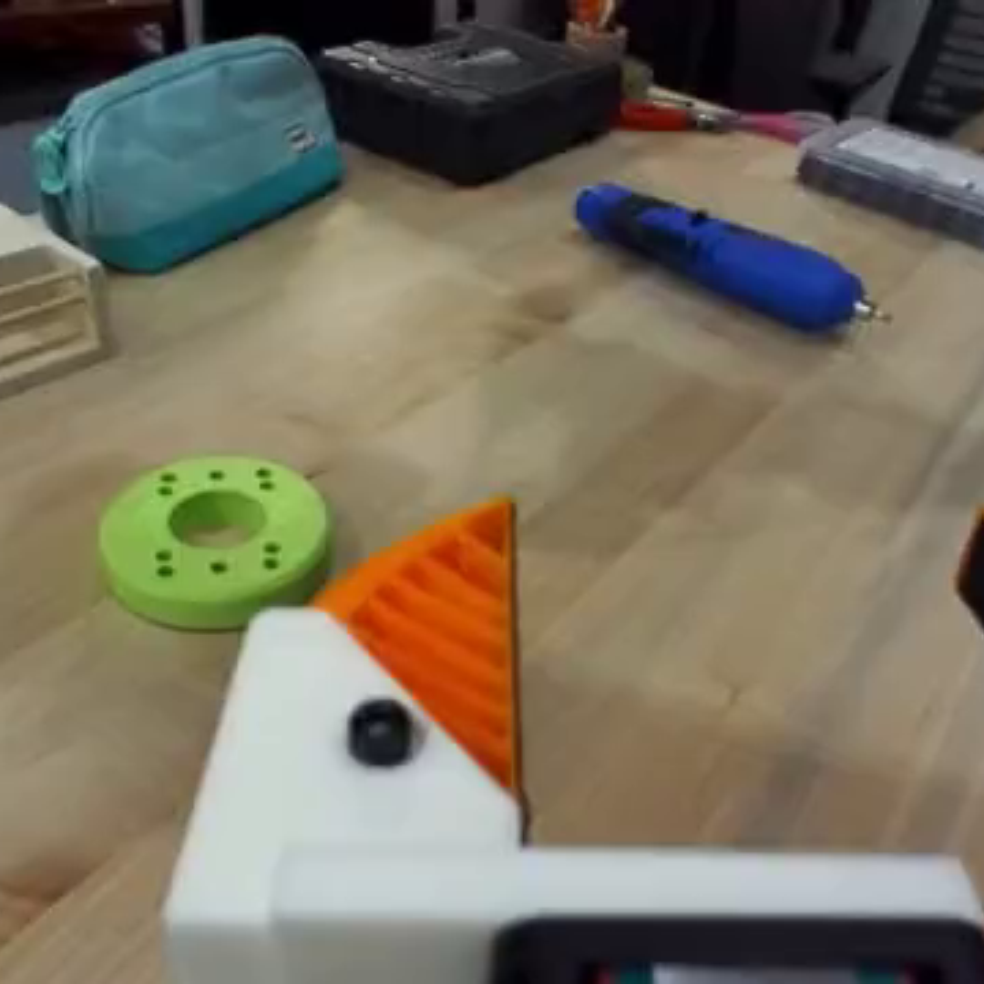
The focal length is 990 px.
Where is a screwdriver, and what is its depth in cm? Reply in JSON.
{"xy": [720, 258], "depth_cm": 63.4}
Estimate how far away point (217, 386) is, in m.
0.50
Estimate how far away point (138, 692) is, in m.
0.35
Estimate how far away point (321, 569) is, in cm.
39.5
